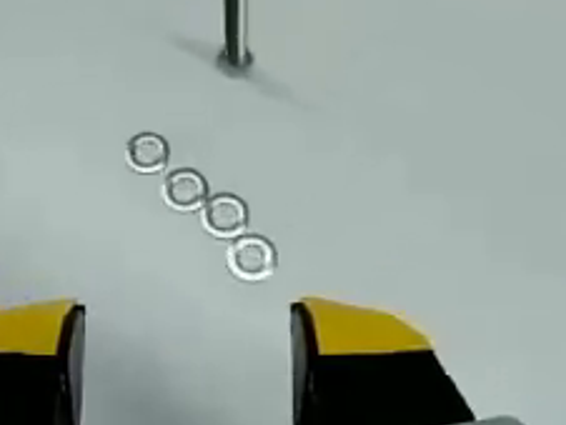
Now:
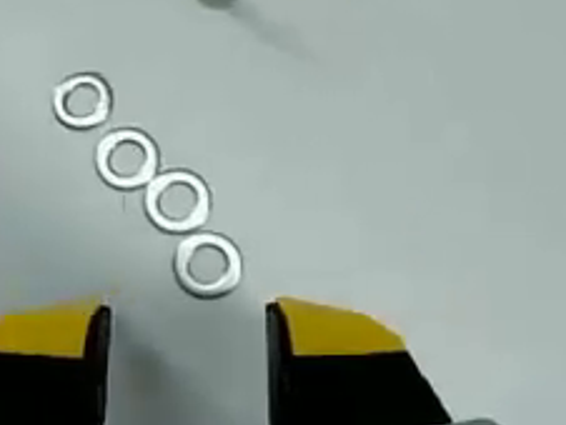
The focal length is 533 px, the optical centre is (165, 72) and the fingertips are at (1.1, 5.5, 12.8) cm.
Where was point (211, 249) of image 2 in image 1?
[253, 247]
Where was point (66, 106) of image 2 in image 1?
[135, 159]
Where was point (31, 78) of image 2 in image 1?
[102, 149]
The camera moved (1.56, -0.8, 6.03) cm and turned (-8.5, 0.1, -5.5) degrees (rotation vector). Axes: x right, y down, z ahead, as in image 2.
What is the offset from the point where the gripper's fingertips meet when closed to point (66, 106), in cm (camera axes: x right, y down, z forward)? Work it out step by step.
Same point in image 1: (135, 159)
Lens distortion: small
Corrected for the turn = (135, 159) rotated by (8.5, -0.1, 5.5) degrees = (130, 76)
Shift in x = 130 − 66 = 64 px
Pixels from centre = 130 − 165 = -35 px
Depth = (focal length × move right − pixels from centre × move ahead) / shift = (533 × 1.56 − (-35) × 6.03) / 64 = (831.48 − (-211.05)) / 64 = 1042.53 / 64 = 16.3 cm
Right of the camera = (x − centre x) × depth / focal length = (66 − 165) × 16.3 / 533 = -3.0 cm
Down from the camera = (y − centre y) × depth / focal length = (106 − 72) × 16.3 / 533 = 1.0 cm
From the fingertips = (right, down, depth) − fingertips = (-3.0, 1.0, 16.3) − (1.1, 5.5, 12.8) = (-4.1, -4.5, 3.5) cm
Between the fingers? no
